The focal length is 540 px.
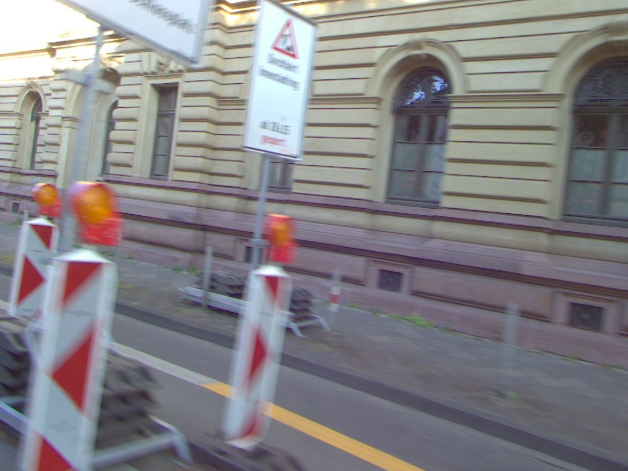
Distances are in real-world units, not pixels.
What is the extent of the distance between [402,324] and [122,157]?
322 inches

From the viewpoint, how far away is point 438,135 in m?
12.4

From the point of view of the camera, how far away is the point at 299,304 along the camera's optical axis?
713cm

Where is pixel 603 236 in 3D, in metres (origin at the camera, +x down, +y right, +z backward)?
(0.01, 4.23, -7.72)

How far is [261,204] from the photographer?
450 inches

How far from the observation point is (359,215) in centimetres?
964

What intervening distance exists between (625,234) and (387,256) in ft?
11.8

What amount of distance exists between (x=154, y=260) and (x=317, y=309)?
4.63 meters

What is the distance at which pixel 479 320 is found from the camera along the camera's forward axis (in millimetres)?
8174

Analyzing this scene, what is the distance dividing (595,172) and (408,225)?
307cm

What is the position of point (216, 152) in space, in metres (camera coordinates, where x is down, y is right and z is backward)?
(-1.75, -2.12, -11.78)

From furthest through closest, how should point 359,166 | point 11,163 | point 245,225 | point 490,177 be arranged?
point 11,163 → point 245,225 → point 359,166 → point 490,177

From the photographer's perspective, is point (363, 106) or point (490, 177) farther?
point (363, 106)

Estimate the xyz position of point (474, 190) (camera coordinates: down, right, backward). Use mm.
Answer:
(-703, 2576, -8501)

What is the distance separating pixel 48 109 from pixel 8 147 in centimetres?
315

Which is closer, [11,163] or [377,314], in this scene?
[377,314]

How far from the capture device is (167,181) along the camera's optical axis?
12776 mm

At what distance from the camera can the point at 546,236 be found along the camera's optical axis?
310 inches

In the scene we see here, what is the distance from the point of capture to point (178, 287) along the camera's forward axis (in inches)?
379

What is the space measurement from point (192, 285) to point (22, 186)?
39.3 ft

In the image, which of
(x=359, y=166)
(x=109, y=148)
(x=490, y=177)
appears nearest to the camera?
(x=490, y=177)

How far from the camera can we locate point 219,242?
1132 centimetres

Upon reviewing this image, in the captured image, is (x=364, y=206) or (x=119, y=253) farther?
(x=364, y=206)
